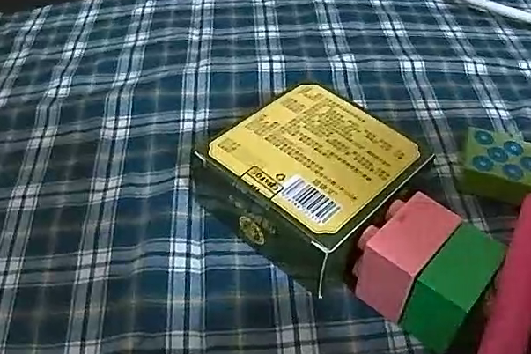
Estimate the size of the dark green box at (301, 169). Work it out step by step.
Actual span ≈ 6.7 cm
Endpoints: (248, 243), (351, 103)
Span in pixels = √((351 − 248)² + (243 − 103)²) = 174 px
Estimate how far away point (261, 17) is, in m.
0.306
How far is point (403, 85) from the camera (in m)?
0.270
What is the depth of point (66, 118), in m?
0.242
